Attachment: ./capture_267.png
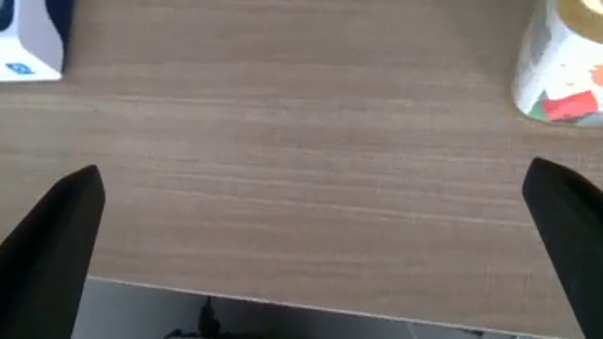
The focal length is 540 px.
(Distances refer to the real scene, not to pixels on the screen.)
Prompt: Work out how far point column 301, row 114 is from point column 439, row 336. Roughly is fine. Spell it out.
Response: Eight hundred fifteen millimetres.

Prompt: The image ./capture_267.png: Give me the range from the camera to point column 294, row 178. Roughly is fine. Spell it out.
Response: Three hundred fifty-seven millimetres.

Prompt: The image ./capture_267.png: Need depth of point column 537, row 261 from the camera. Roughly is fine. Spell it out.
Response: Three hundred fifteen millimetres.

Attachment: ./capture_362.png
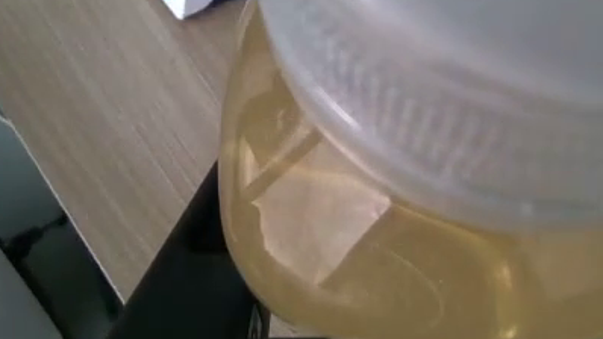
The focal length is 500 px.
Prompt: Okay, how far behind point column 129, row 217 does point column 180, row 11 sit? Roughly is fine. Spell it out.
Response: Fifty-eight millimetres.

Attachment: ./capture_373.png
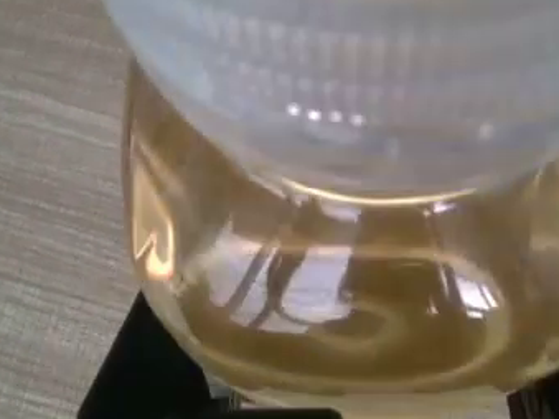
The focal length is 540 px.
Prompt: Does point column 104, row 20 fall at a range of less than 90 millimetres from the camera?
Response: No.

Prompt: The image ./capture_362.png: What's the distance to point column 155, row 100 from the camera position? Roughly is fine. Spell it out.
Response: Four hundred two millimetres.

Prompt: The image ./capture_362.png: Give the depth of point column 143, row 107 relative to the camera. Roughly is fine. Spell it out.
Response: Three hundred ninety-eight millimetres.

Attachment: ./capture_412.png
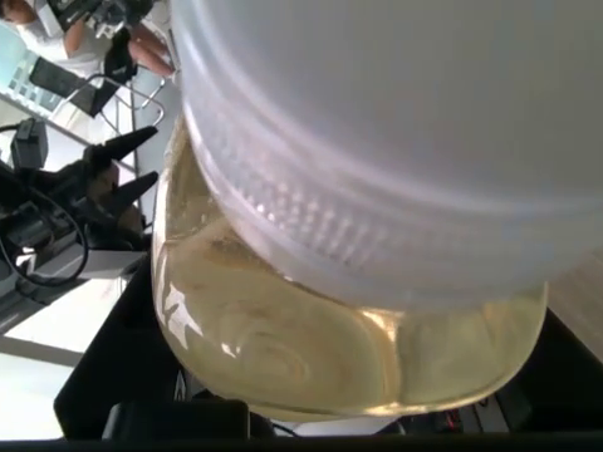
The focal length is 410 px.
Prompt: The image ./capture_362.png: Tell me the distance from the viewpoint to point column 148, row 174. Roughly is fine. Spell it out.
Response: Three hundred eighty millimetres.

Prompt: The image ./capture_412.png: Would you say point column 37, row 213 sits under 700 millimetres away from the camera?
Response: Yes.

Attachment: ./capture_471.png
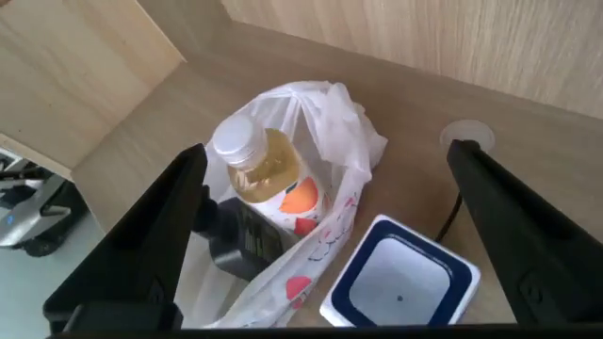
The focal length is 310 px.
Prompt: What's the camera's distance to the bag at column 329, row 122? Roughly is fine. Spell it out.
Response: Three hundred forty-seven millimetres.

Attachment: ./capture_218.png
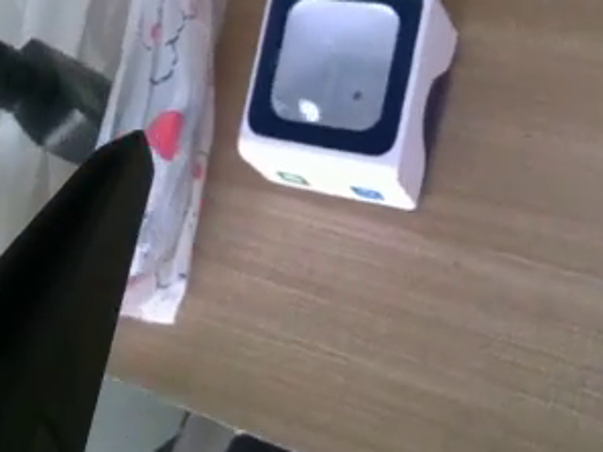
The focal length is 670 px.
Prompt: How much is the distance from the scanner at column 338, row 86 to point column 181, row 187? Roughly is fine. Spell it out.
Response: One hundred eighteen millimetres.

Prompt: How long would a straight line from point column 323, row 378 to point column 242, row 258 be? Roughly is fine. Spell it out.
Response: Eighty-six millimetres.

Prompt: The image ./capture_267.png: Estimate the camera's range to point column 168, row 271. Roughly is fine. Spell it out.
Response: Three hundred fifty-nine millimetres.

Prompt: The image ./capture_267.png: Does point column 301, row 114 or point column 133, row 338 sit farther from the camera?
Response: Point column 133, row 338.

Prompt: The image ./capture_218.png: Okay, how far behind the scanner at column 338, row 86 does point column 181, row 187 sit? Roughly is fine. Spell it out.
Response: Sixty-two millimetres.

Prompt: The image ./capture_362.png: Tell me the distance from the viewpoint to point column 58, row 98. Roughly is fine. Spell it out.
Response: Three hundred eighty-four millimetres.

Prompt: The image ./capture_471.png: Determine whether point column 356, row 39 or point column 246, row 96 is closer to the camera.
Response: Point column 356, row 39.

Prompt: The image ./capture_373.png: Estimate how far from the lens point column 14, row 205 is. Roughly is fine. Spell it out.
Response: Two hundred four millimetres.

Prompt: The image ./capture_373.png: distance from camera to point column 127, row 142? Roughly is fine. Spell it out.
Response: Two hundred six millimetres.

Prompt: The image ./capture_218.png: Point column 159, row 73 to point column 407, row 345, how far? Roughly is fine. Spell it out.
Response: One hundred ninety-nine millimetres.

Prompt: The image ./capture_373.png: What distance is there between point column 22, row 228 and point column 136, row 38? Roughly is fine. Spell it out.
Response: Eighty-five millimetres.

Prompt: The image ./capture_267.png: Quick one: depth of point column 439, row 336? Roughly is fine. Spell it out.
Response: One thousand forty-six millimetres.

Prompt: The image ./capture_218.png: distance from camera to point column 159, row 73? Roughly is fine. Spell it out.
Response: Three hundred sixty-four millimetres.

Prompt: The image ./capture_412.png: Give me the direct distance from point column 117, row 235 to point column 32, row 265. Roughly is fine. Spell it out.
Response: One hundred thirteen millimetres.

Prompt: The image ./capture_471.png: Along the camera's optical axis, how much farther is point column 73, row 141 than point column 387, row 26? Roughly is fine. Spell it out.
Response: One hundred ninety-eight millimetres.

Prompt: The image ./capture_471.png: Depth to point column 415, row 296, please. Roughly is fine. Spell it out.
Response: Two hundred thirty-four millimetres.

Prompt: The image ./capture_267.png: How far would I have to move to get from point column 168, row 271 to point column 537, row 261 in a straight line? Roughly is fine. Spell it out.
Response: Two hundred thirty millimetres.

